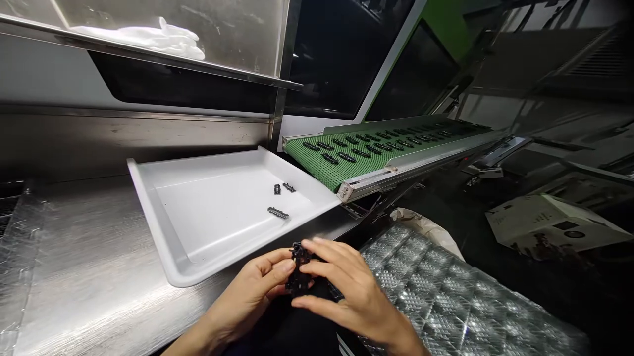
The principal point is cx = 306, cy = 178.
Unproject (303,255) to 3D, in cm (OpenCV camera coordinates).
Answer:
(-0.4, 14.0, 21.4)

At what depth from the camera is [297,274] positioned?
198 millimetres

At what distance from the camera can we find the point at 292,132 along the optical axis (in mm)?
729

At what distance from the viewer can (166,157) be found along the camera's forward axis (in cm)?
53.3

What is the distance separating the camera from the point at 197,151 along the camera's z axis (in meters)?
0.58

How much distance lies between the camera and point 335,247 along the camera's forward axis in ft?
0.69

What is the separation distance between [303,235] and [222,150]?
0.54m

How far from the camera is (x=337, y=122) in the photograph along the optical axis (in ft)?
3.06

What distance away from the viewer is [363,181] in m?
0.39

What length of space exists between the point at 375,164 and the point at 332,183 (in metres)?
0.16

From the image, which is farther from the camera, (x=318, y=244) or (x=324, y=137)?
(x=324, y=137)

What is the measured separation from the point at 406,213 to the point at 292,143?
0.96 meters

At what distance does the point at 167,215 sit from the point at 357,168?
52.2 cm

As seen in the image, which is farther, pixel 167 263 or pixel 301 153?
pixel 301 153

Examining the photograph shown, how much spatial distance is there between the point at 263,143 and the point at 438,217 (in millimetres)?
2371

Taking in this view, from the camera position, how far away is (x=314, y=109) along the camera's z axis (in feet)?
3.46

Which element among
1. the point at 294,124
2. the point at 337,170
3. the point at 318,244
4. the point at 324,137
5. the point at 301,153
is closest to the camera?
the point at 318,244

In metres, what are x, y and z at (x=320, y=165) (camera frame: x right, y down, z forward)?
(0.040, -0.052, 0.454)

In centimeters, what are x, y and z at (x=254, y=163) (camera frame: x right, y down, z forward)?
(-20.5, -8.0, 61.8)

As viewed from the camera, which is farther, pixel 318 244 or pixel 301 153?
pixel 301 153

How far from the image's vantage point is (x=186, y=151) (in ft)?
1.84

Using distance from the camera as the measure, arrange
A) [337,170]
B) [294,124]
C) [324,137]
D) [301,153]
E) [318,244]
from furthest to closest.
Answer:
1. [294,124]
2. [324,137]
3. [301,153]
4. [337,170]
5. [318,244]

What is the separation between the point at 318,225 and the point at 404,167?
387 mm
